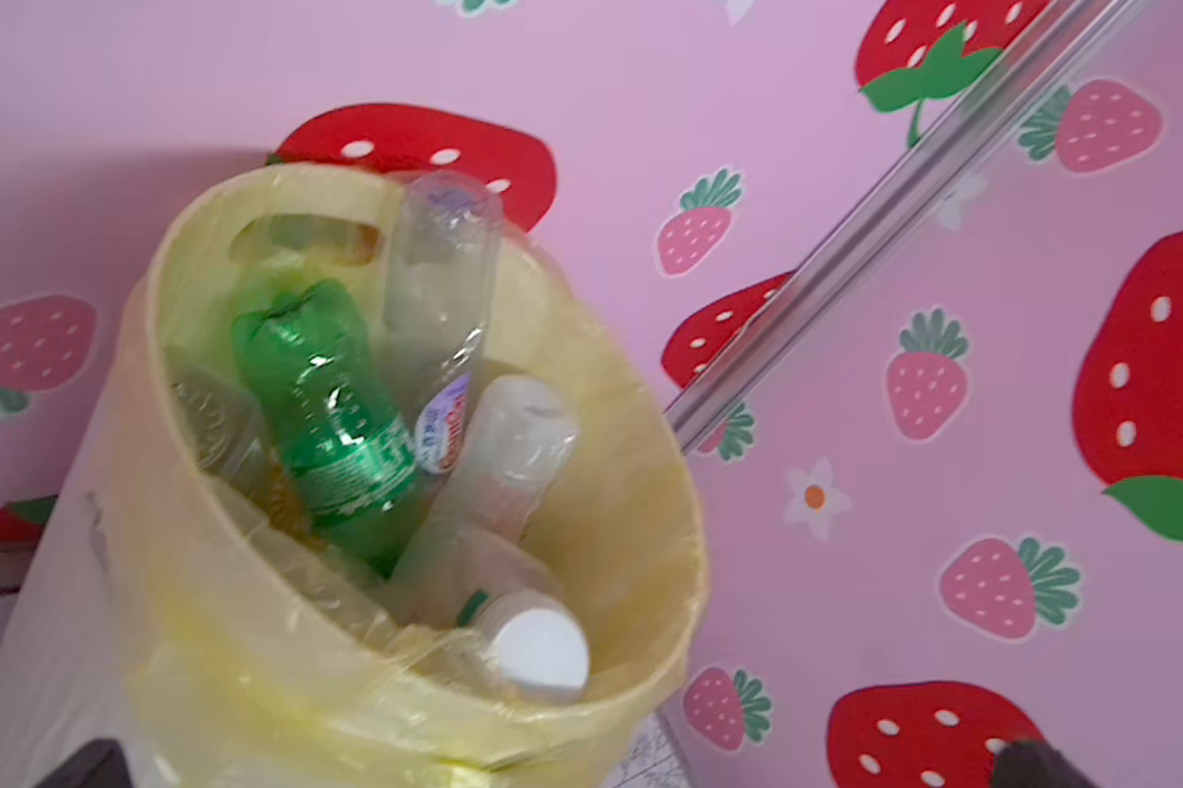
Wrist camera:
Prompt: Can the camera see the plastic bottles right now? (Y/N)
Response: Y

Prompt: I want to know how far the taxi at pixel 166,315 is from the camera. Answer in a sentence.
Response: This photo doesn't show any taxi.

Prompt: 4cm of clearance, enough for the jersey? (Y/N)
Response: I can't tell, because I don't see any jersey.

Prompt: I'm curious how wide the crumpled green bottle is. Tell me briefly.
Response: 6.0cm

